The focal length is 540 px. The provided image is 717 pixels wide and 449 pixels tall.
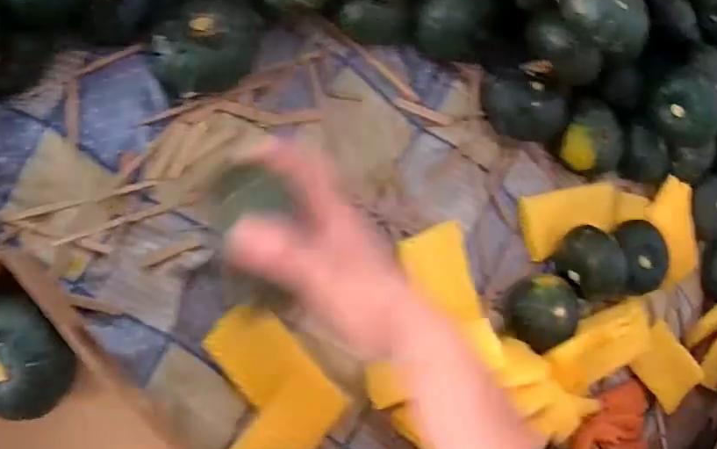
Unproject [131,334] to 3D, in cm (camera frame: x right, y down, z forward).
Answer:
(-19.6, 9.2, 43.1)

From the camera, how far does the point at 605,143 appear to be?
0.549m

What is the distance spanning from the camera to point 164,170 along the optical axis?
443 millimetres

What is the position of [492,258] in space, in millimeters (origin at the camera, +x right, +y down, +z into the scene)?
(137, 32, 539)

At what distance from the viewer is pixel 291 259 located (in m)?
0.278

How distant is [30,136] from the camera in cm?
40.9

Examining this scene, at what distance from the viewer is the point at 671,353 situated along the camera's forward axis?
59.3cm

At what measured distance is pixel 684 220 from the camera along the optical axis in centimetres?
58.4

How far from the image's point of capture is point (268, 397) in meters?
0.443

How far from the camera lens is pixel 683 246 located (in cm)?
59.8

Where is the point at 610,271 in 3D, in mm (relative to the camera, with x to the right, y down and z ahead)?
(256, 39, 505)

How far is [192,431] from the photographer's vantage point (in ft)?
1.432
